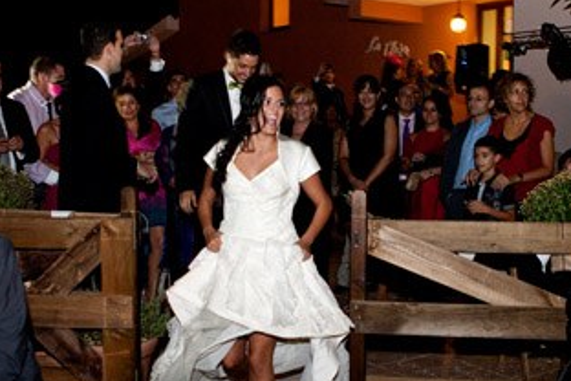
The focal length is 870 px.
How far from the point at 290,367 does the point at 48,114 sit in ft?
13.2

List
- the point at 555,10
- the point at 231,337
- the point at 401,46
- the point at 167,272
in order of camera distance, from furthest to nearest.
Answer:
the point at 401,46 > the point at 555,10 > the point at 167,272 > the point at 231,337

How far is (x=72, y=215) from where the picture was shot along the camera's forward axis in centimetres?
559

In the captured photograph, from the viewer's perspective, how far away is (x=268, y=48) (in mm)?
18107

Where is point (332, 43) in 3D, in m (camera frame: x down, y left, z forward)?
(-2.81, -0.89, 16.38)

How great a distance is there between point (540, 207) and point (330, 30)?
11449mm

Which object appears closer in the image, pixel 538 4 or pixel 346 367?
pixel 346 367

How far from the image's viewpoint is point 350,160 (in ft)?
29.8

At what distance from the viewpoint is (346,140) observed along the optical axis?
30.1ft

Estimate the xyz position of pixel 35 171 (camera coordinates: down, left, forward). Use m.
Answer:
(-0.17, 2.18, 7.80)

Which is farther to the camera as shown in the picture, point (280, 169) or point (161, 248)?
point (161, 248)

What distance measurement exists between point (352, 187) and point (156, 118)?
2.27m

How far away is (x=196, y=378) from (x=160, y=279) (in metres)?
2.81

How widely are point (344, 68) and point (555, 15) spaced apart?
19.5ft

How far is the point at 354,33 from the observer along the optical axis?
1627 cm

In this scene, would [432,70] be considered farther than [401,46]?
No

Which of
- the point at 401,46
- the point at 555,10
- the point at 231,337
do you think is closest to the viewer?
the point at 231,337

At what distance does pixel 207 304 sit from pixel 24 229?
1.35 metres

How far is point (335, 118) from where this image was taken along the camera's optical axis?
1227 cm

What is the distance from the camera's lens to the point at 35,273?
20.0 ft

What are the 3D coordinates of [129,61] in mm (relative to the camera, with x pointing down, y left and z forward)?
(-3171, 3814, 21477)

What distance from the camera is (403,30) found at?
53.8 ft

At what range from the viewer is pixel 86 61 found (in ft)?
20.4
